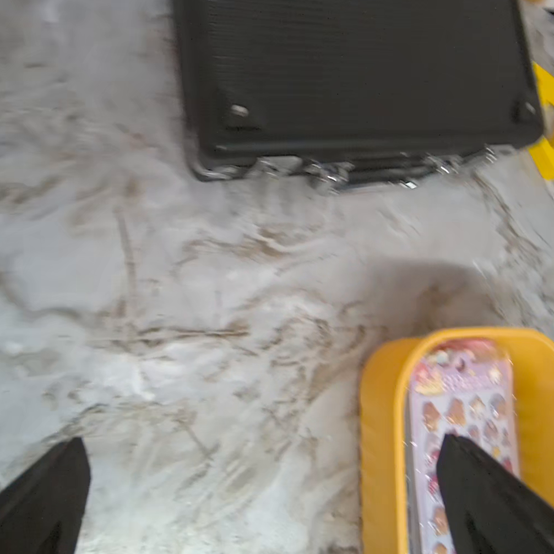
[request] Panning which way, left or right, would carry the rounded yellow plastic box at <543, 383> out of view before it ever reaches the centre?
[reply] left
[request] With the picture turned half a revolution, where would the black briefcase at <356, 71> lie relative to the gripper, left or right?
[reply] left
